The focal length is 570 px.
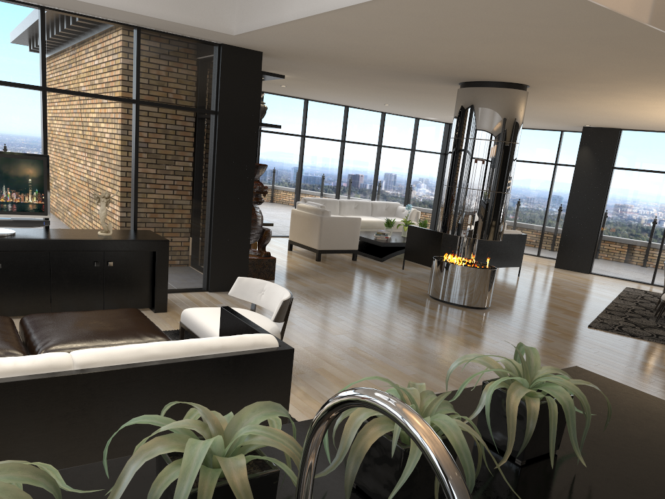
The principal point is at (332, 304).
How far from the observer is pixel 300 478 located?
0.65 meters

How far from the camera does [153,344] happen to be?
257 cm

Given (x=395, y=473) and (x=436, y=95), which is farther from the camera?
(x=436, y=95)

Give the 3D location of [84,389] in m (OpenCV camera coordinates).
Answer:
(-1.01, 0.35, 2.34)

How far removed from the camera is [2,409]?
7.17 feet

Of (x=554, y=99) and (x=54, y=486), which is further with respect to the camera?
(x=554, y=99)

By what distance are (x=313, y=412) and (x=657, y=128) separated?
9.16 m

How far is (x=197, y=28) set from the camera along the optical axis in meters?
5.44

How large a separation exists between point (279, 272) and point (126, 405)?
591 cm

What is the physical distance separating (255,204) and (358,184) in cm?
536

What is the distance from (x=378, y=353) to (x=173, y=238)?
2795 mm

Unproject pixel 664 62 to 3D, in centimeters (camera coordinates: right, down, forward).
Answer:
(276, -201, 477)

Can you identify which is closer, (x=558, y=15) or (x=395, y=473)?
(x=395, y=473)

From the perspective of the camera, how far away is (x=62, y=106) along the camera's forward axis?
18.1 ft

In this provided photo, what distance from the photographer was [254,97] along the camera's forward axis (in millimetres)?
6458

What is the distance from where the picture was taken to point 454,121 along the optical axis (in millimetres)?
7201

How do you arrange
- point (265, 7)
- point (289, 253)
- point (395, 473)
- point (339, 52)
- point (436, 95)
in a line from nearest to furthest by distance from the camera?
point (395, 473) < point (265, 7) < point (339, 52) < point (436, 95) < point (289, 253)

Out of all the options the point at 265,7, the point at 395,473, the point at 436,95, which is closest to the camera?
the point at 395,473

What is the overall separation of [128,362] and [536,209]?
1191 cm

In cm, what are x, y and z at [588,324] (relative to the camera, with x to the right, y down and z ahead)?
(321, 25, 718)

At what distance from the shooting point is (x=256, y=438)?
0.91 metres

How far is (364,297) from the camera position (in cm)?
736

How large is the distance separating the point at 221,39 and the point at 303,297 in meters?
2.97
